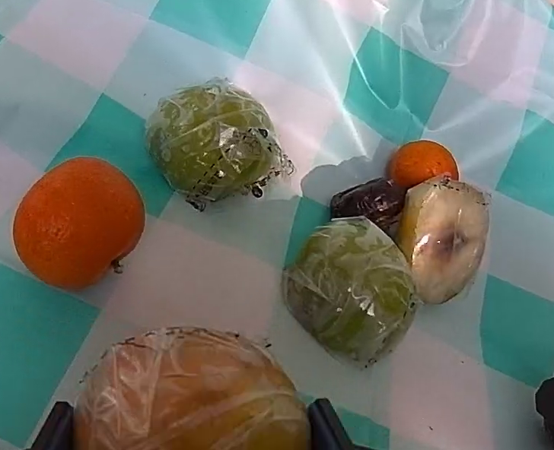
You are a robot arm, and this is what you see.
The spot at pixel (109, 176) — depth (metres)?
0.143 m

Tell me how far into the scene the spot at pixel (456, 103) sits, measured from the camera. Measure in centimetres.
25.8 cm

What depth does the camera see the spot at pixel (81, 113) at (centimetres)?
20.1 cm

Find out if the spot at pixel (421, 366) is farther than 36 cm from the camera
No

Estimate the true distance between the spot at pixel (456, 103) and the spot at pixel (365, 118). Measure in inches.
2.3 in

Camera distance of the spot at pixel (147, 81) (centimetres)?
23.1 cm

